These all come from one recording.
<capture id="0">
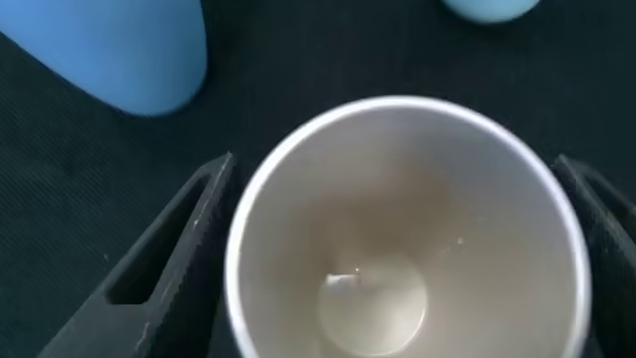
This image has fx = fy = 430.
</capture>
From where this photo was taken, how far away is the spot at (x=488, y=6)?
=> 209 millimetres
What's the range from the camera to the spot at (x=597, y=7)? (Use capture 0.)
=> 233 millimetres
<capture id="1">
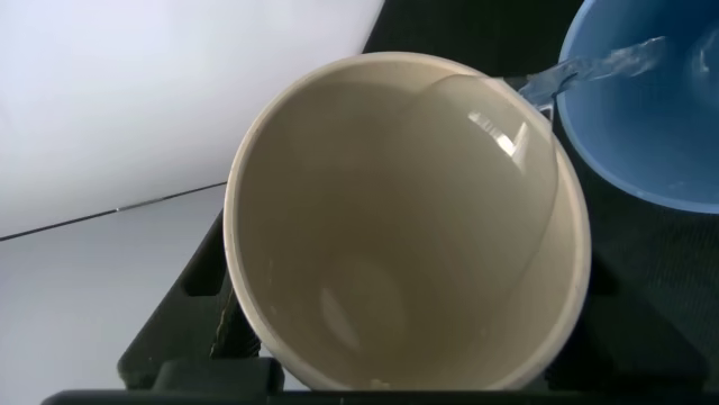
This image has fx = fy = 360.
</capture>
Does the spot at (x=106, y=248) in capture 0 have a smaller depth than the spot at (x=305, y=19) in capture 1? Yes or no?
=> Yes
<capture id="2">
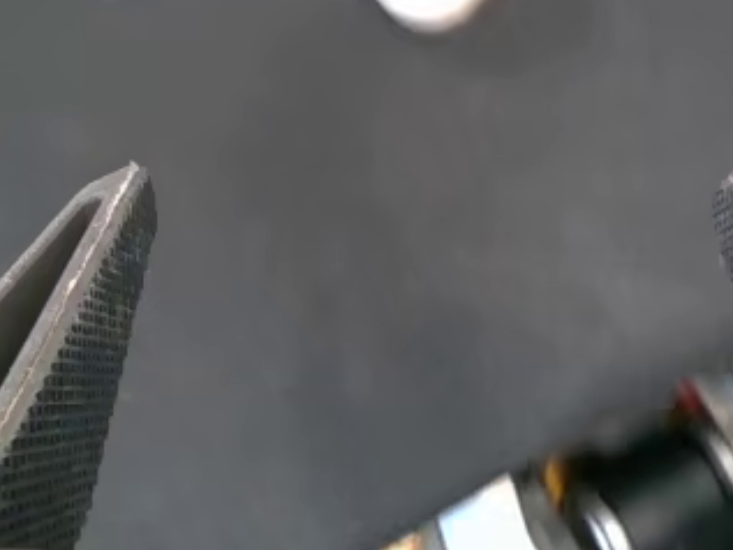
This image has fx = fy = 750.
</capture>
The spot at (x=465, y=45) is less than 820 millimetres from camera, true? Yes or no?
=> Yes
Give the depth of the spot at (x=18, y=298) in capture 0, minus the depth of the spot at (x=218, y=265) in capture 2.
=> -126 millimetres
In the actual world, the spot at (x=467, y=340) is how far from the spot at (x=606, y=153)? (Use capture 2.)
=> 108 millimetres
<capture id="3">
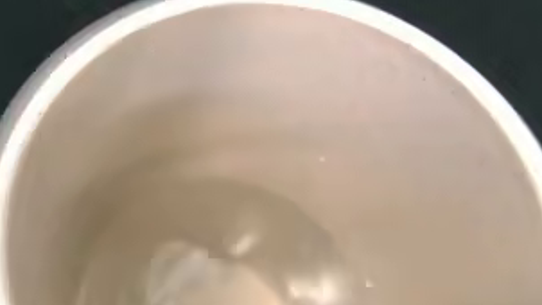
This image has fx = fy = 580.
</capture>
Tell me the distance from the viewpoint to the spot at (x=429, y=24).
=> 239 millimetres
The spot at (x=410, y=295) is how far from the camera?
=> 108 millimetres
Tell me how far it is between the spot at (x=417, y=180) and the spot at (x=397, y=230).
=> 11 millimetres
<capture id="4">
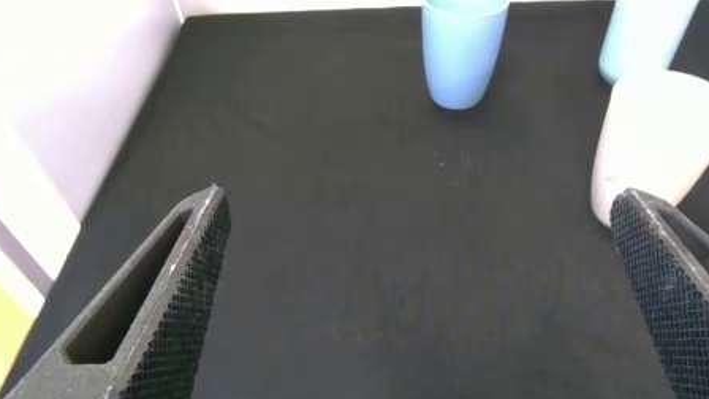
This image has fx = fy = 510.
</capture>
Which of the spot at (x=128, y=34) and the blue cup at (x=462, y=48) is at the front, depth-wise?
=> The blue cup at (x=462, y=48)
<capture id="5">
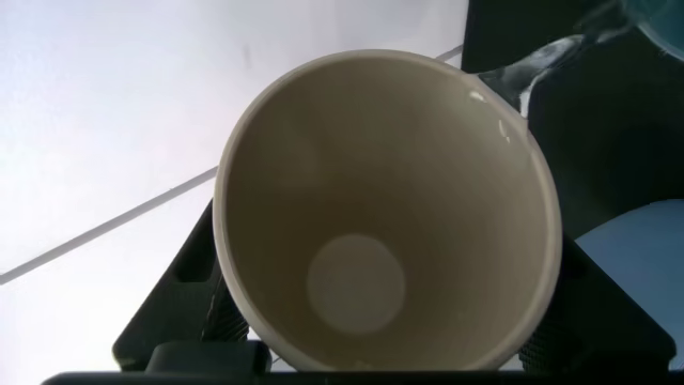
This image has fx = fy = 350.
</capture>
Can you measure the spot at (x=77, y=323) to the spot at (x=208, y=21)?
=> 302 millimetres
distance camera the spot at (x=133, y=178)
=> 280 millimetres
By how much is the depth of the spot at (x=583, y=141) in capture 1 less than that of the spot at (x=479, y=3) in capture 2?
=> 235 millimetres
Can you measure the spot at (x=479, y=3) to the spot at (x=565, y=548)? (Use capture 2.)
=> 246 millimetres
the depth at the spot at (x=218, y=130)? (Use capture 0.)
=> 219 millimetres
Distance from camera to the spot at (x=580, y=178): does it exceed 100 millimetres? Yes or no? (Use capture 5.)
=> Yes
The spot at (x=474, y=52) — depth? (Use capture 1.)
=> 255 millimetres
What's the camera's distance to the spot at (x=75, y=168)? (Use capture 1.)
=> 305 millimetres
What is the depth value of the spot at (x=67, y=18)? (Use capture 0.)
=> 141 millimetres
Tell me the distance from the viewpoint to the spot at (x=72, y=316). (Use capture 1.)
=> 311 millimetres
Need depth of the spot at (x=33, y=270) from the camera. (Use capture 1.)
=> 325 millimetres
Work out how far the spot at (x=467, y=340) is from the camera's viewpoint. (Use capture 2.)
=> 315 millimetres
